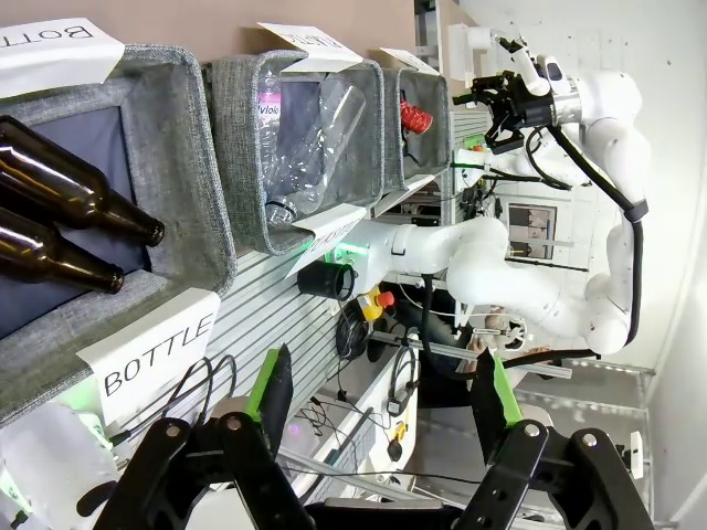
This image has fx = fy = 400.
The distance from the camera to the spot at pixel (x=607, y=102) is 55.1 cm.
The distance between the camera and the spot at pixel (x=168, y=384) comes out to 56.8 cm.
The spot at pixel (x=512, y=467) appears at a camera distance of 8.1 cm.
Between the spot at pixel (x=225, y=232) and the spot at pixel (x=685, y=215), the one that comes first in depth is the spot at pixel (x=225, y=232).
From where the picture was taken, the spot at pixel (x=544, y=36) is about 254.0 cm away.
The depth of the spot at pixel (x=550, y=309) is 74.2 cm.
